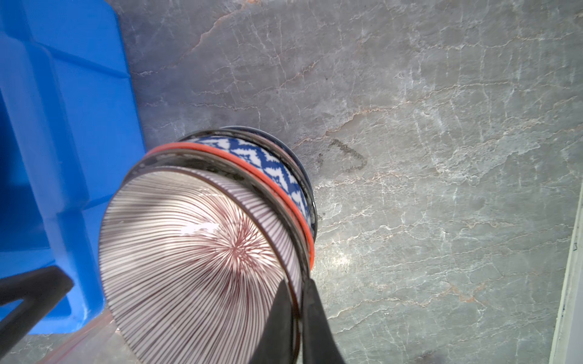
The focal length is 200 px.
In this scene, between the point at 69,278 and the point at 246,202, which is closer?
the point at 246,202

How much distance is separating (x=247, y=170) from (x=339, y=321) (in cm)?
23.3

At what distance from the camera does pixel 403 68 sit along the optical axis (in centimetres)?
18.9

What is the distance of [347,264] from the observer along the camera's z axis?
0.744 ft

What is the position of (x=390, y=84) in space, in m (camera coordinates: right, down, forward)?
(0.090, -0.079, 0.192)

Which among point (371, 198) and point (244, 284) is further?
point (371, 198)

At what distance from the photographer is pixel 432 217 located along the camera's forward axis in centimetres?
21.4

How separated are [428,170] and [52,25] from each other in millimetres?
307

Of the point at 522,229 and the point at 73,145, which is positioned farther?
the point at 522,229

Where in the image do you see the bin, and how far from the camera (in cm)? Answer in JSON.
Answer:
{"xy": [79, 126], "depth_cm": 14.0}

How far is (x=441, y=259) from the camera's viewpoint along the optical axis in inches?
8.73

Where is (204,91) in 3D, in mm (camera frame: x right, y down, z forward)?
(-88, -77, 200)

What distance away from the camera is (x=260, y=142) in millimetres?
112

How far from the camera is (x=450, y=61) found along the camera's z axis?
0.612ft

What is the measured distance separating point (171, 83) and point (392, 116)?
0.711 ft

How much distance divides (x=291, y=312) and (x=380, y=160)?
16.7 centimetres

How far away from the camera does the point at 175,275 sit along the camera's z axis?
13.3 centimetres

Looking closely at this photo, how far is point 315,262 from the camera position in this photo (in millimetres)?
227
